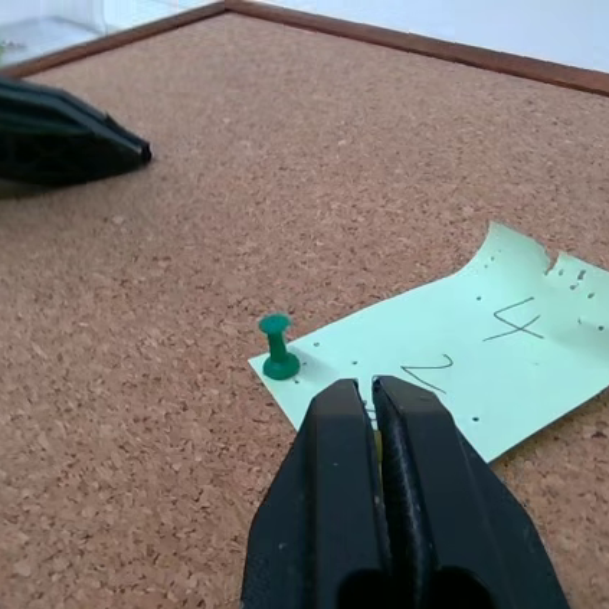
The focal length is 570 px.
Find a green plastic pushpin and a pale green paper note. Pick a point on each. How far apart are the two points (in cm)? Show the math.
Green plastic pushpin: at (277, 349), depth ~ 12.0 cm
Pale green paper note: at (490, 354), depth ~ 12.1 cm
Offset in the image plane ~ 4.5 cm
Depth offset = 12.1 - 12.0 = 0.1 cm
Straight-line distance = sqrt(offset in the image plane**2 + depth offset**2) = sqrt(4.5**2 + 0.1**2) = 4.5 cm
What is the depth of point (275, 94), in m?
0.243
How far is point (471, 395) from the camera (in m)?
0.113
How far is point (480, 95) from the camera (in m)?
0.229
